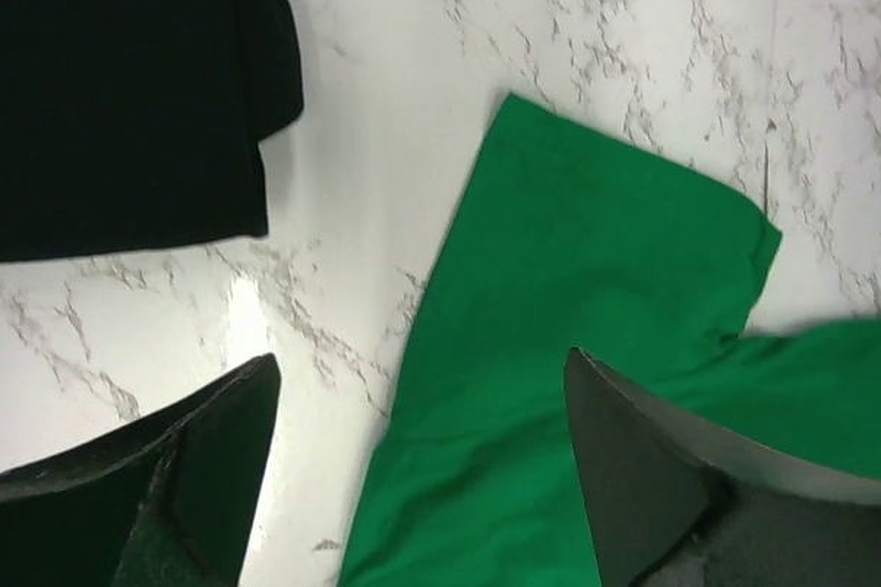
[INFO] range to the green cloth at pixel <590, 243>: 292 millimeters
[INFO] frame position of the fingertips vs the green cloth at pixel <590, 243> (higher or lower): lower
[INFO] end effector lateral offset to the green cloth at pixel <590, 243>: right 86 millimeters
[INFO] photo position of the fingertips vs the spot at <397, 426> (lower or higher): higher
